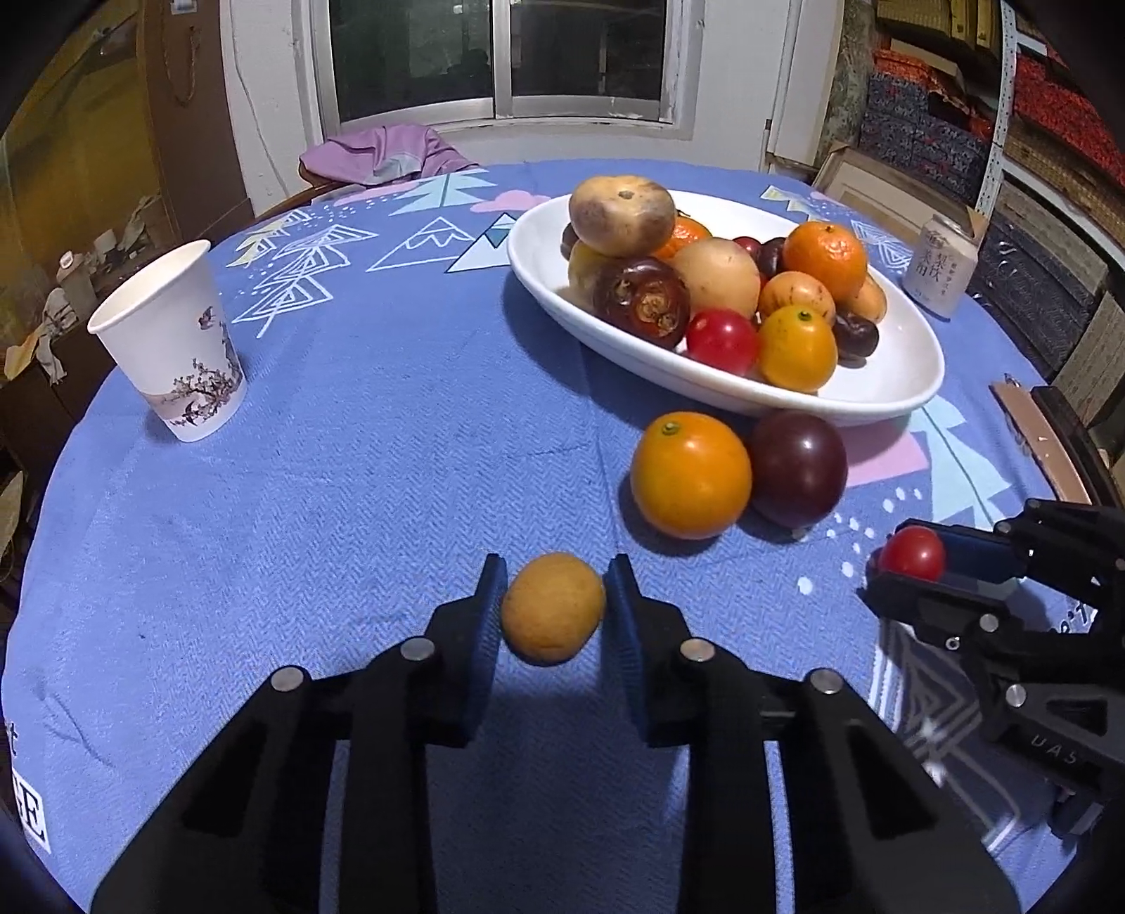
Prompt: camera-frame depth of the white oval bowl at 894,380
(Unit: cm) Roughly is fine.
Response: The estimated depth of the white oval bowl at 894,380 from the camera is 18 cm.

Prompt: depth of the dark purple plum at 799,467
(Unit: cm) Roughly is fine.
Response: The estimated depth of the dark purple plum at 799,467 from the camera is 12 cm.

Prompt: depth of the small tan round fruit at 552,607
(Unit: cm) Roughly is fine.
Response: The estimated depth of the small tan round fruit at 552,607 from the camera is 10 cm.

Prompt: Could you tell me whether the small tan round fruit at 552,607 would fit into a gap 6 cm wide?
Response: yes

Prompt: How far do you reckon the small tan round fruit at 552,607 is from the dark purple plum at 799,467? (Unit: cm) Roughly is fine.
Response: The distance of the small tan round fruit at 552,607 from the dark purple plum at 799,467 is about 8 cm.

